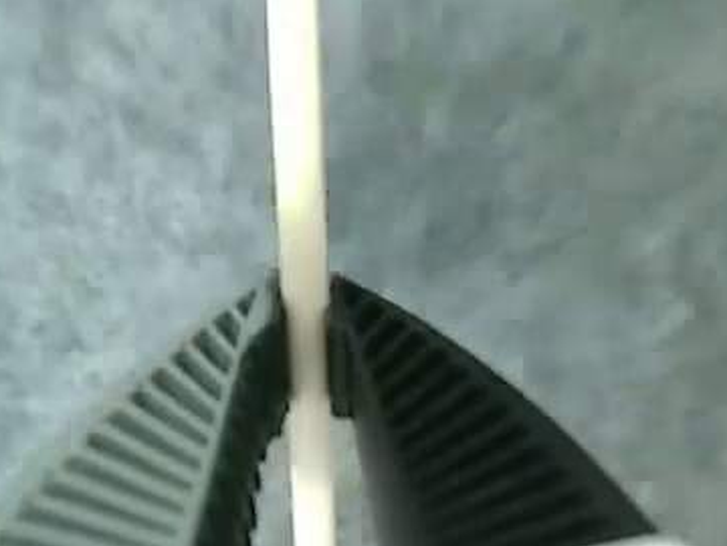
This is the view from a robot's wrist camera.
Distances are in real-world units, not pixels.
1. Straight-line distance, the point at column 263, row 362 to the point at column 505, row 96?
0.063 meters
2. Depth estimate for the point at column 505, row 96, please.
0.146 meters
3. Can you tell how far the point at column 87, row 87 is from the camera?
0.145 meters
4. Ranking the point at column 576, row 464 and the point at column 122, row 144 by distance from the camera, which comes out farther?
the point at column 122, row 144
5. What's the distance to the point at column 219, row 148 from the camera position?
0.148 meters
